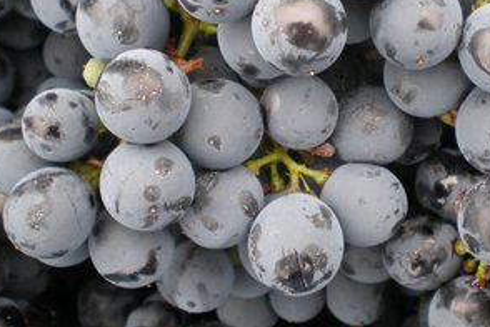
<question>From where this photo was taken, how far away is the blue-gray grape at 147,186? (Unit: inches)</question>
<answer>about 7.6 inches</answer>
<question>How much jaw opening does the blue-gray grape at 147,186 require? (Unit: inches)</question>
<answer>about 0.5 inches</answer>
